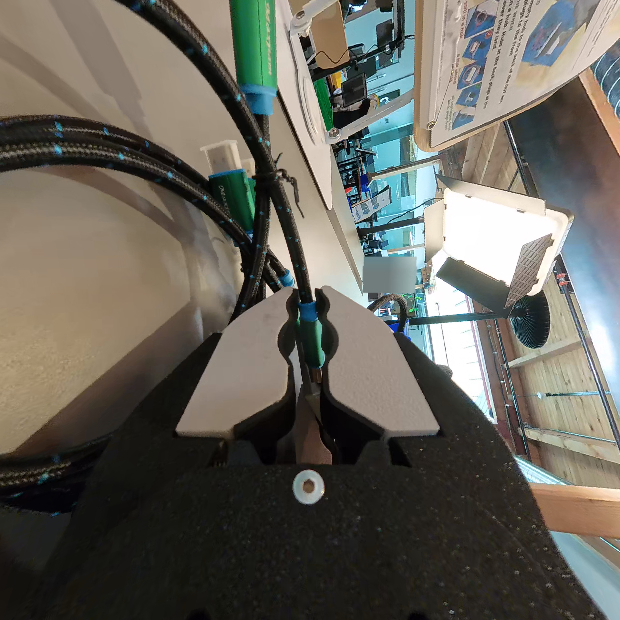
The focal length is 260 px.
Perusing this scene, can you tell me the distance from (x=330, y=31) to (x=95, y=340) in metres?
2.16

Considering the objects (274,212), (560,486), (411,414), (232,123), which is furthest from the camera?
(560,486)

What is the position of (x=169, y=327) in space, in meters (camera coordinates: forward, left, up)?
(0.104, 0.056, -0.007)

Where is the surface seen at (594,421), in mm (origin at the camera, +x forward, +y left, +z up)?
(3382, -3705, -1451)

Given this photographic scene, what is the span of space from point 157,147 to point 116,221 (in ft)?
0.10

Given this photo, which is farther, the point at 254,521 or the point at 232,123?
the point at 232,123

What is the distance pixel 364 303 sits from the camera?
0.73 m

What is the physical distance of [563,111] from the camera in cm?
244.1

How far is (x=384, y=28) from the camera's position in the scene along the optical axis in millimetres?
1152

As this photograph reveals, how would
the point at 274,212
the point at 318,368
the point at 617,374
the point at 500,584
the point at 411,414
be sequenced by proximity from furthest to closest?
1. the point at 617,374
2. the point at 274,212
3. the point at 318,368
4. the point at 411,414
5. the point at 500,584

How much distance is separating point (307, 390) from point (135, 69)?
0.17 m

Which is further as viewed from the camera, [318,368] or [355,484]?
[318,368]

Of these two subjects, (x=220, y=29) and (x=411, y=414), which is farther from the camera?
(x=220, y=29)

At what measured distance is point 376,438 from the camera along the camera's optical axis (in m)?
0.06

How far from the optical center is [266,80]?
0.09 meters

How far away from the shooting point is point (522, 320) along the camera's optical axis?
1471mm

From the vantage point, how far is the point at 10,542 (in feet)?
0.19

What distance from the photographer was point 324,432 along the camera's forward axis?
0.16 meters

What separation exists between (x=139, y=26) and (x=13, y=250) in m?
0.11

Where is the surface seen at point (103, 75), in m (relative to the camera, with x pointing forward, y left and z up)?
(0.089, 0.071, 0.081)

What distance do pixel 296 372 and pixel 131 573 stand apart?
17.7cm

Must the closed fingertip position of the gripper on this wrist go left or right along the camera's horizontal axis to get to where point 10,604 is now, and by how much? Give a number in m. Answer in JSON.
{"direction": "left", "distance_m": 0.065}

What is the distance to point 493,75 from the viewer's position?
0.35 meters

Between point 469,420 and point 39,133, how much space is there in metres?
0.12

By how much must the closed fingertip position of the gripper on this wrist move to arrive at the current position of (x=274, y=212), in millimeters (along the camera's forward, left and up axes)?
(62, 28, 67)

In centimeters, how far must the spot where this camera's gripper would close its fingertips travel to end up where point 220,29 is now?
17.8

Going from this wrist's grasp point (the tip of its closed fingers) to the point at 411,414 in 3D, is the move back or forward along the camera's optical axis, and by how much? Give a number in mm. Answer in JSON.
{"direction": "back", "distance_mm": 77}
